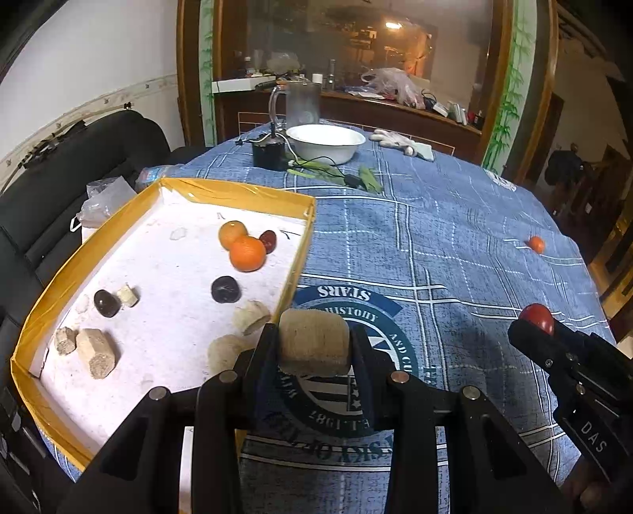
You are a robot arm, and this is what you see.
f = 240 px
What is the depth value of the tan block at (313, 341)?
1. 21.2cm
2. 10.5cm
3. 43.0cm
2
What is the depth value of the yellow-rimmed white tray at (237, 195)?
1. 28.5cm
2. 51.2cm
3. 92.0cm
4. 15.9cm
1
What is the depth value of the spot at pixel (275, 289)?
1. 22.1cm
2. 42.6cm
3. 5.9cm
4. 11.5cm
1
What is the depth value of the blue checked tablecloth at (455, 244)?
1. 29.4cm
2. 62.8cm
1
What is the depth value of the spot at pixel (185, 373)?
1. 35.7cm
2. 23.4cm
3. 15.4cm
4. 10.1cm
3
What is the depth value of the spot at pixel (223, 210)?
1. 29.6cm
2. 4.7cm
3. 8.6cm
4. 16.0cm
1
